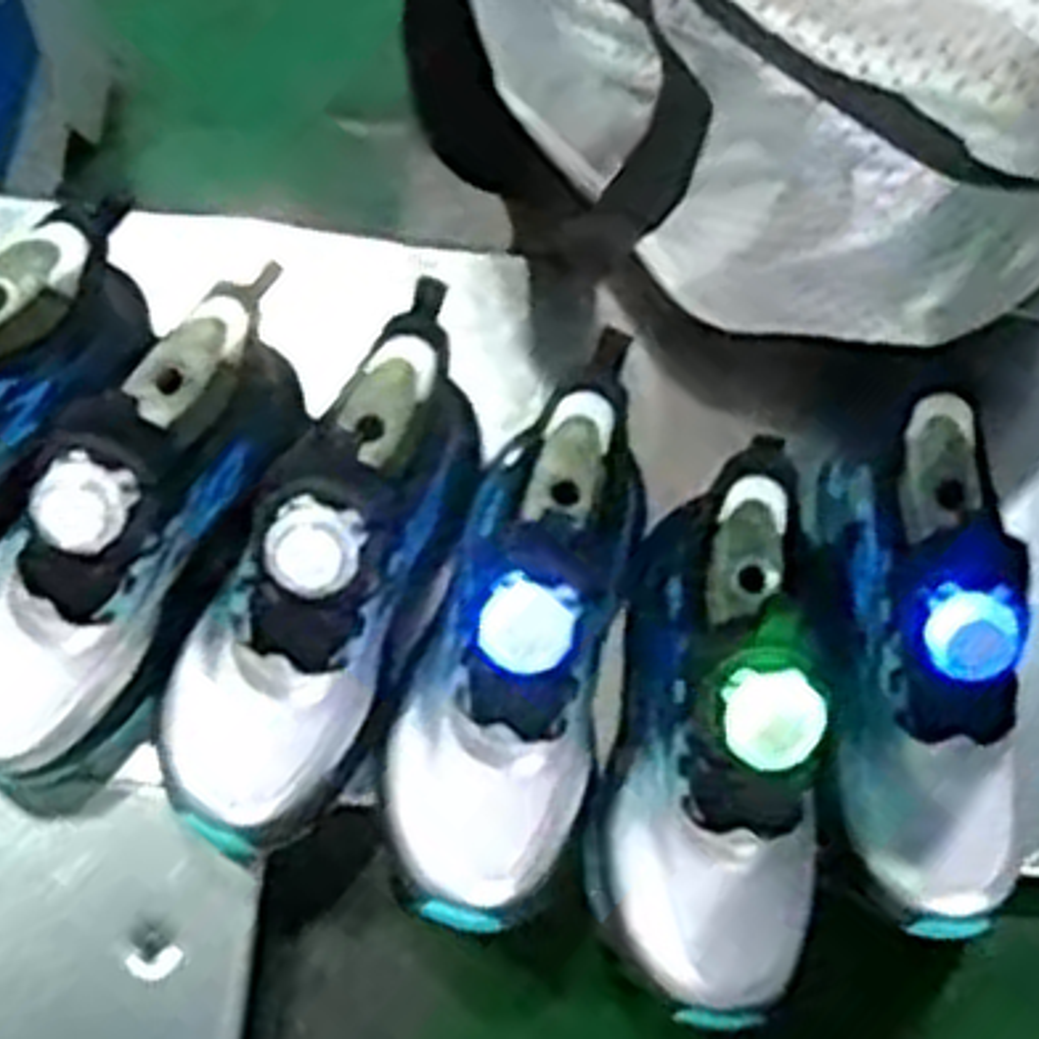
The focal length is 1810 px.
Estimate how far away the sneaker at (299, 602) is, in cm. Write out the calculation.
Opposite edges: (444, 285), (184, 821)
Physical span across the view ≈ 21.6 cm
Span in the image = √((444 - 184)² + (821 - 285)²) = 596 px
Distance from the camera = focal length · physical span / span in the image = 1810 · 21.6 / 596 = 65.6 cm
